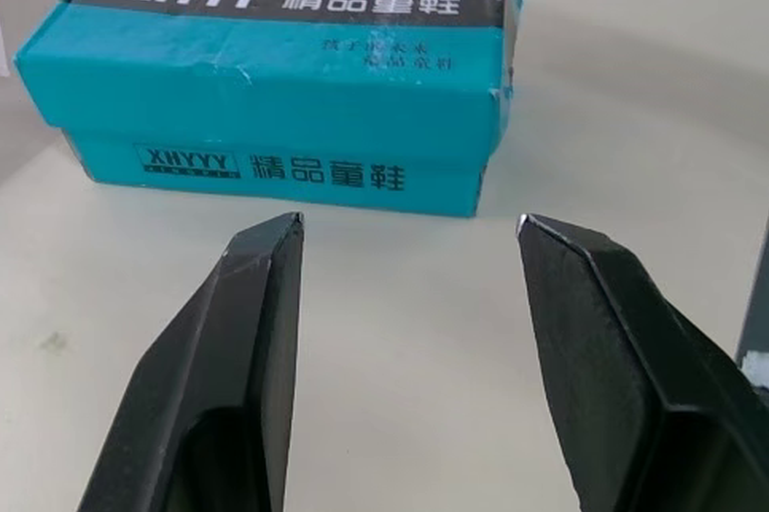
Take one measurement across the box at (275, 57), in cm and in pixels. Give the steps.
True size ≈ 20.3 cm
Edges: (33, 35), (510, 80)
Size in pixels = √((510 - 33)² + (80 - 35)²) = 479 px
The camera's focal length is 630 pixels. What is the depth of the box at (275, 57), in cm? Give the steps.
Depth = focal length × true size / size in pixels = 630 × 20.3 / 479 = 26.7 cm
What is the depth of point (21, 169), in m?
0.338
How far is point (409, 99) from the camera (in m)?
0.240
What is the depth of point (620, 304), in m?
0.069
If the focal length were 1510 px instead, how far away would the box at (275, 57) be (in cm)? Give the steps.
Depth = focal length × true size / size in pixels = 1510 × 20.3 / 479 = 64.0 cm
